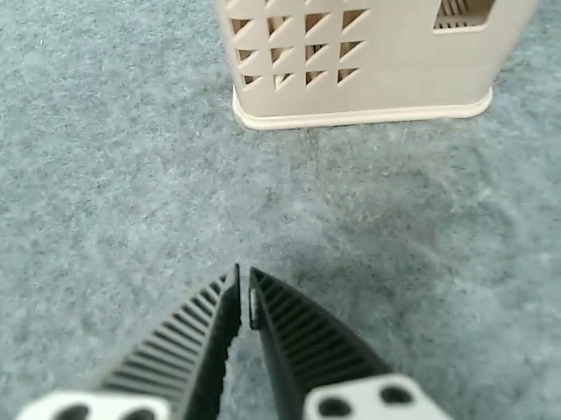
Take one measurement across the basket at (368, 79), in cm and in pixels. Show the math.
Actual size ≈ 12.6 cm
Opposite edges: (229, 65), (501, 65)
Size in pixels = 501 - 229 = 272 px
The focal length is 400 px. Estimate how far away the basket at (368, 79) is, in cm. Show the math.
Depth = focal length * actual size / size in pixels = 400 * 12.6 / 272 = 18.5 cm
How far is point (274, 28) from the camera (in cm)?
16.5
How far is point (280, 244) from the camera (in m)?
0.185
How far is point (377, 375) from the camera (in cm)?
8.1
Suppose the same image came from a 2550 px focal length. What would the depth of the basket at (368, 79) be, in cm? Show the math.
Depth = focal length * actual size / size in pixels = 2550 * 12.6 / 272 = 118.1 cm
